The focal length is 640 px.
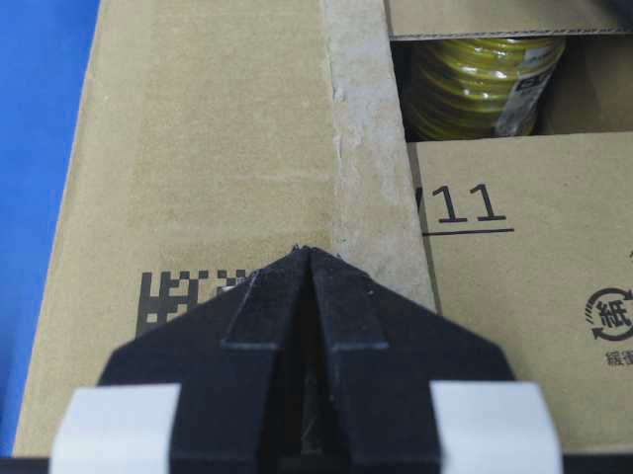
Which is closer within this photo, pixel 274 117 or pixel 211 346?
pixel 211 346

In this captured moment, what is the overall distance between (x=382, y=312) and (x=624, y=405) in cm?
6.5

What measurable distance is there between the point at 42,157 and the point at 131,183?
179 mm

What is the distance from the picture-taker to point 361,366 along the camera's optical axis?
0.091m

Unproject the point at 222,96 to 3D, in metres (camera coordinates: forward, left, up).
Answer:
(0.177, 0.025, 0.041)

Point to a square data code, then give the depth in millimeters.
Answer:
[173, 297], 148 millimeters

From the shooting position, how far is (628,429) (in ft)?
0.445

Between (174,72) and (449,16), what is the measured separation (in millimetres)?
88

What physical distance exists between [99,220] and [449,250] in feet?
0.283

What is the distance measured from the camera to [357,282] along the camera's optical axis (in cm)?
12.5

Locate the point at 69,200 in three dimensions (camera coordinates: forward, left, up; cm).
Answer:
(16.3, 6.2, 1.1)

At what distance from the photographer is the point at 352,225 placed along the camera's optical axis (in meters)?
0.153

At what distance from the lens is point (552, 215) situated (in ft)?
0.527

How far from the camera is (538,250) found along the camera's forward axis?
15.6 cm

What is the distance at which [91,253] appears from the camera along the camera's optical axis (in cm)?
15.5

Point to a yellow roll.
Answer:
(480, 80)

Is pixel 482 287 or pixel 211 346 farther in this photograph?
pixel 482 287

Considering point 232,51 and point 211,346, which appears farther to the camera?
point 232,51

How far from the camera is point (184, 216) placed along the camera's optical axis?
15.9 centimetres
